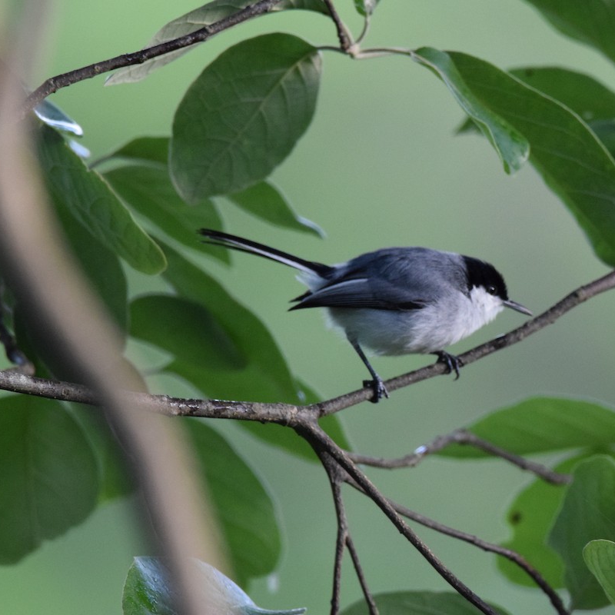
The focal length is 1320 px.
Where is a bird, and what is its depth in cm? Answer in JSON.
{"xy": [395, 298], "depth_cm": 44.6}
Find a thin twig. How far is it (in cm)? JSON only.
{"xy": [466, 442], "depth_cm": 36.1}
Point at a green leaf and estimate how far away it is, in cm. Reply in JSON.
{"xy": [559, 427], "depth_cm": 37.3}
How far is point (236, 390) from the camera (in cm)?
37.0
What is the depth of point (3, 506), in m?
0.347
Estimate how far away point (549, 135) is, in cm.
33.2
